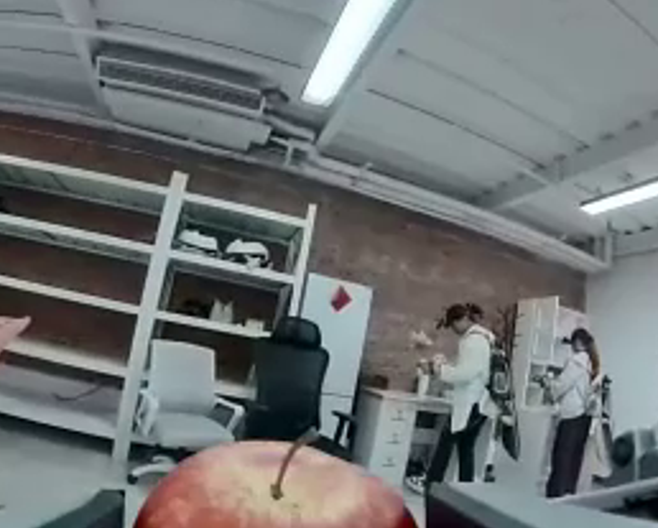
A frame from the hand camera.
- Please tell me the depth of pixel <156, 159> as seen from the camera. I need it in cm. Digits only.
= 324.9
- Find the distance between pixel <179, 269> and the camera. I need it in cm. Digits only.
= 297.6
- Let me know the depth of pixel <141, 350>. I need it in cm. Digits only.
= 224.2
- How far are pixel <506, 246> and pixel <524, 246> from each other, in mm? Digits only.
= 216
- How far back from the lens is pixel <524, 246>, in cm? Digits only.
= 439.9
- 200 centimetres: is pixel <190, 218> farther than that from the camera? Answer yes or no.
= Yes
